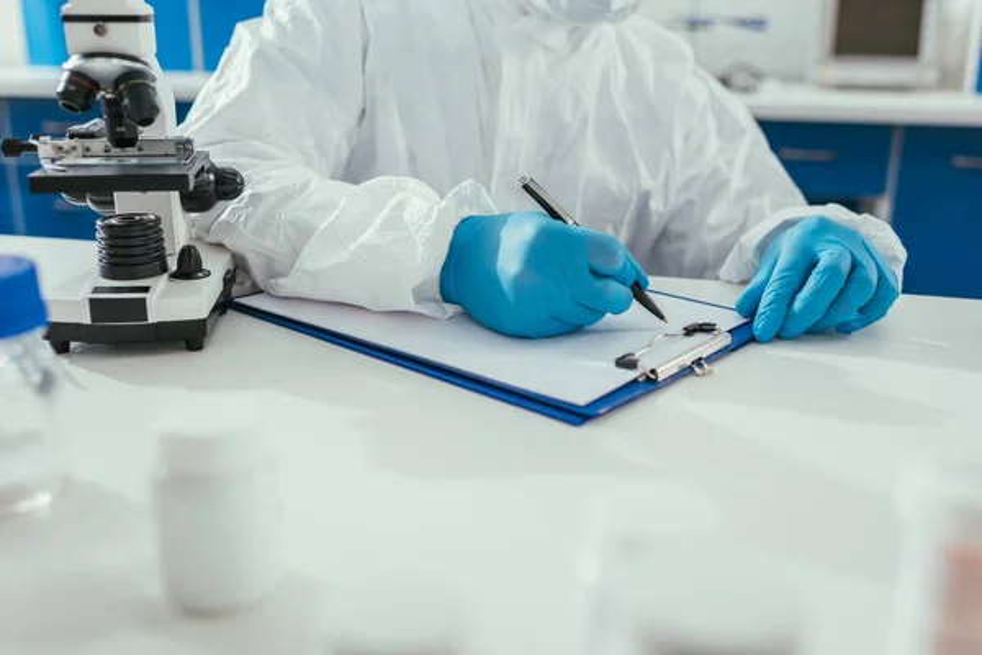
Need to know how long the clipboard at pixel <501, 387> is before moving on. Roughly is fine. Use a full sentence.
Physically, the clipboard at pixel <501, 387> is about 29 cm in length.
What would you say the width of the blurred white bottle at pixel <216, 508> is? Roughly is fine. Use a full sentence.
Width-wise, the blurred white bottle at pixel <216, 508> comes in at 5 cm.
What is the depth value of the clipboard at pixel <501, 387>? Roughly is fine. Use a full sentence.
The estimated depth of the clipboard at pixel <501, 387> from the camera is 78 cm.
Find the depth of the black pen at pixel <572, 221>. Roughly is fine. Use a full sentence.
The black pen at pixel <572, 221> appears at a camera distance of 89 cm.
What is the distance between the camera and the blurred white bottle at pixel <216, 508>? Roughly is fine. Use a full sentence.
Looking through the camera, the blurred white bottle at pixel <216, 508> is about 58 cm away.
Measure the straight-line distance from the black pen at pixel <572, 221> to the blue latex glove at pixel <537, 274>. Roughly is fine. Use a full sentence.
A string stretched from the black pen at pixel <572, 221> to the blue latex glove at pixel <537, 274> would measure 7 cm.
